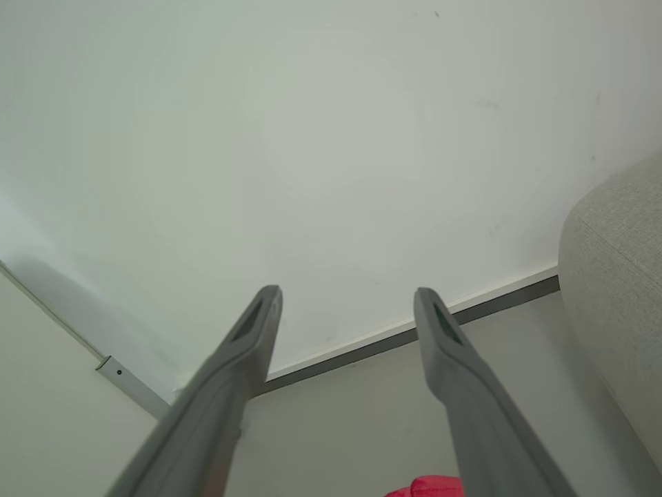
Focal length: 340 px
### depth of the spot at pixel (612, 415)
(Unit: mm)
456

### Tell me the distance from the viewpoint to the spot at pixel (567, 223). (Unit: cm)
41.5

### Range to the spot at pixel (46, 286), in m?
0.946

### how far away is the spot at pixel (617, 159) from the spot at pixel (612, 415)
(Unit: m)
0.442

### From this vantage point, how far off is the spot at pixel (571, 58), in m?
0.525

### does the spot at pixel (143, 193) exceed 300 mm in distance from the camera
Yes

